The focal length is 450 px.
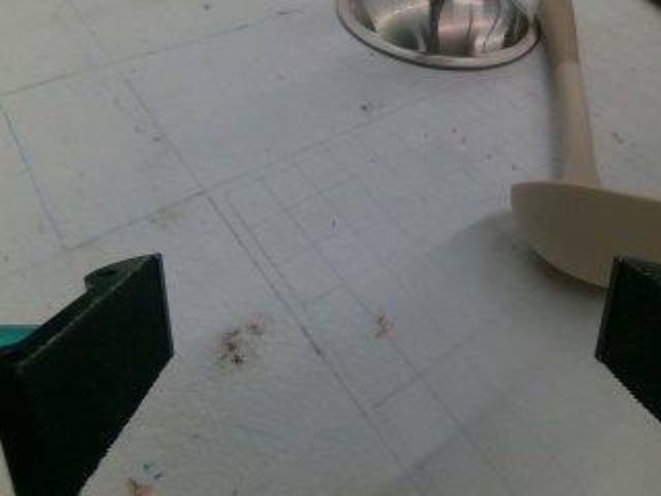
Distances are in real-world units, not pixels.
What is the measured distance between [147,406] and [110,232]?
0.270 feet

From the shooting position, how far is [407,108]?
26.0 centimetres

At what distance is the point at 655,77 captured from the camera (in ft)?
0.965

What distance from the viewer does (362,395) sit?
161mm

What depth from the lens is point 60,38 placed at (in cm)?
28.7

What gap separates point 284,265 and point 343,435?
0.240 feet

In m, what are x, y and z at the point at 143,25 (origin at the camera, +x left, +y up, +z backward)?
(0.125, 0.149, -0.301)

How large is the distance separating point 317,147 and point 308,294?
0.089 meters

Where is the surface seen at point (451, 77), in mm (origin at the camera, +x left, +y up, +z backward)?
(-76, 108, -281)

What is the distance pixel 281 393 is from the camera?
16.1 cm

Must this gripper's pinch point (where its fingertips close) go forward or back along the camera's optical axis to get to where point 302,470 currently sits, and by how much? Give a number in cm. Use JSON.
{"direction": "forward", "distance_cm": 3.3}

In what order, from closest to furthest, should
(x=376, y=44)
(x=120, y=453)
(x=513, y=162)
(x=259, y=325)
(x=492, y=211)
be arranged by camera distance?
1. (x=120, y=453)
2. (x=259, y=325)
3. (x=492, y=211)
4. (x=513, y=162)
5. (x=376, y=44)

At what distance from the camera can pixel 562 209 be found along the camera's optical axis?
0.526 ft

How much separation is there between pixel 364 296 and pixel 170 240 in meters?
0.088

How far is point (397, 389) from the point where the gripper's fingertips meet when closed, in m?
0.068

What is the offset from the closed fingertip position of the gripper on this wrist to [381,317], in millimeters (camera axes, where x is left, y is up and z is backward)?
(-9, -20, -67)

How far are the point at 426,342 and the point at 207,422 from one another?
3.36 inches

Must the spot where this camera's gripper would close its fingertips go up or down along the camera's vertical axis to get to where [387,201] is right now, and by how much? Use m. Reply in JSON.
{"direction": "up", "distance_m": 0.030}

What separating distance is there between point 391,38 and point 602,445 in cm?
26.0

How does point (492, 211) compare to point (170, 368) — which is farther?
point (492, 211)

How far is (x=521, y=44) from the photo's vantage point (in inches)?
11.95

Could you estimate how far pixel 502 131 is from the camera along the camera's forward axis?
0.829ft

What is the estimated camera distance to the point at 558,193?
6.19 inches

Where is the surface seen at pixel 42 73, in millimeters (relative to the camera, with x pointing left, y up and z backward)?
(169, 103, -265)

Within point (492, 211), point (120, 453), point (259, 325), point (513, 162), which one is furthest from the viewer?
point (513, 162)

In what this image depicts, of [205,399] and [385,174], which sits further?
[385,174]

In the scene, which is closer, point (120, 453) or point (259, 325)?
point (120, 453)
